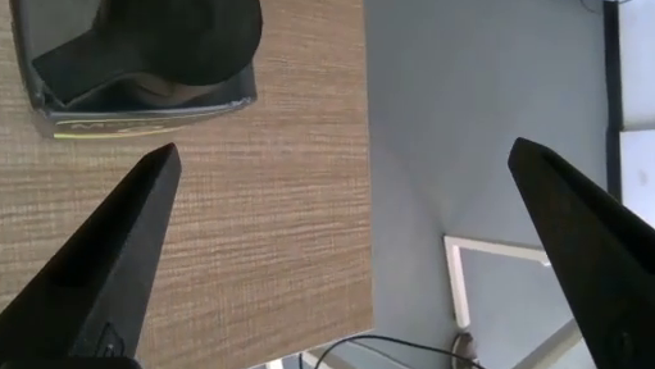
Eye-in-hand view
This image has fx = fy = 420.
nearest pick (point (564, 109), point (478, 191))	Point (478, 191).
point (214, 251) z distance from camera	0.7 ft.
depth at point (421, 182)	4.4 ft.
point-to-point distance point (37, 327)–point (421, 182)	4.3 ft.
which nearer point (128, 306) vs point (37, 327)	Point (37, 327).
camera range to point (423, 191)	4.4 ft.
